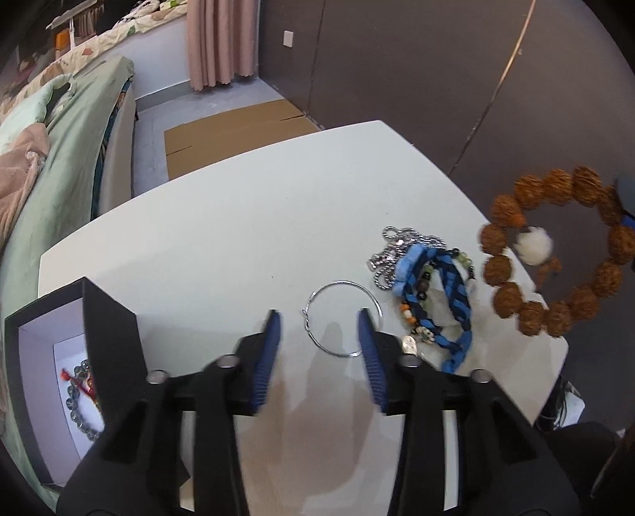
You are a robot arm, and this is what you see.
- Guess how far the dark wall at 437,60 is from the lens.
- 42.2 centimetres from the camera.
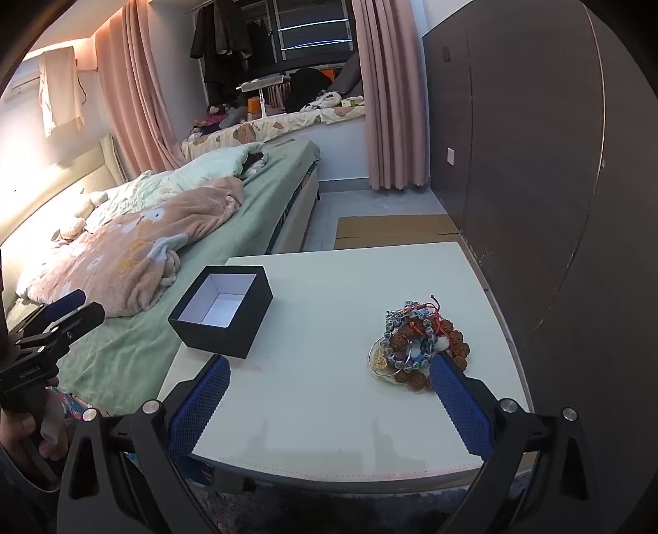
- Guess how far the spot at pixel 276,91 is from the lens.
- 193.3 centimetres from the camera.
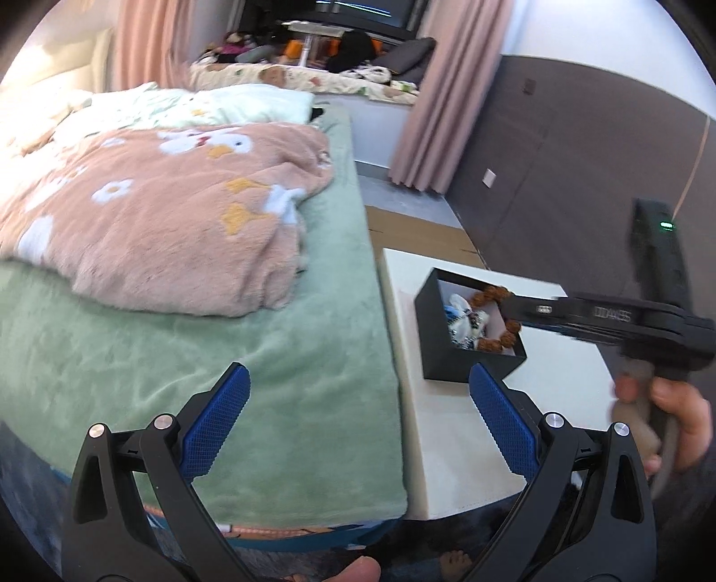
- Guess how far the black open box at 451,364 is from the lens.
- 25.7 centimetres from the camera.
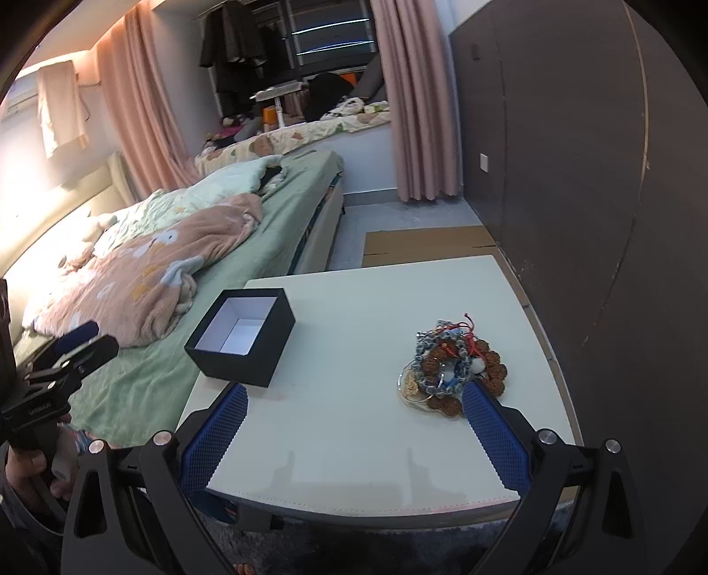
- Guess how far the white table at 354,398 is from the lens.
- 28.0 centimetres from the camera.
